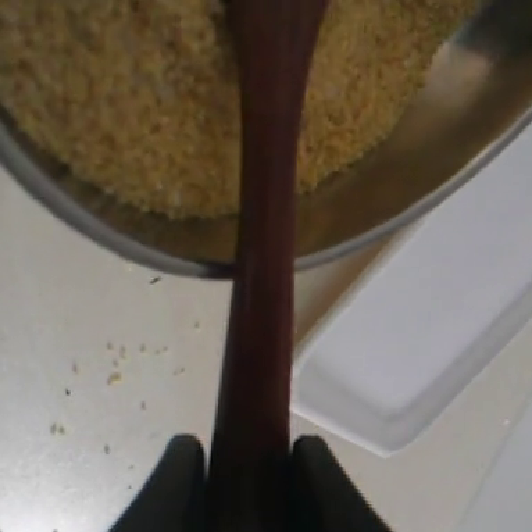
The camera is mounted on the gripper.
**Does the left half of the photo contain less or more of the white tray at (449, 295) than the right half?**
less

**Which way should the camera pan to bring the white tray at (449, 295) to the centre of the view, right or left?**
right

